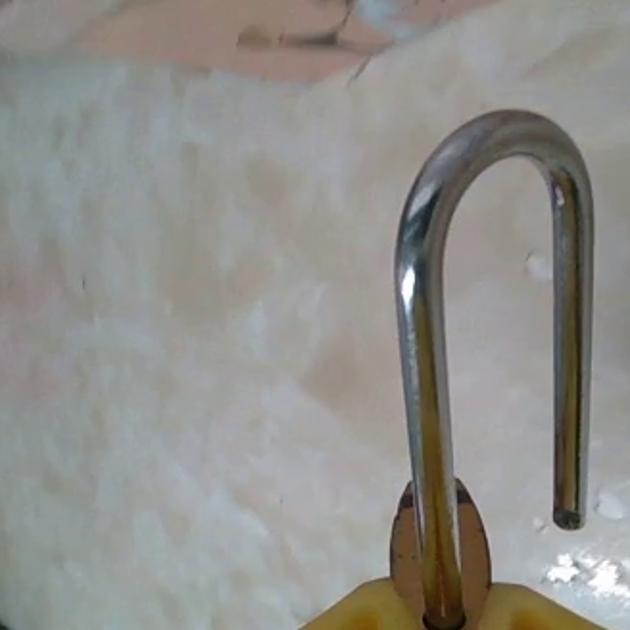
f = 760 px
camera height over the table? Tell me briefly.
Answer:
The lens's height over the table is 14.7 cm.
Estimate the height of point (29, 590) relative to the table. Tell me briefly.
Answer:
Point (29, 590) is 0.0 cm above the table.
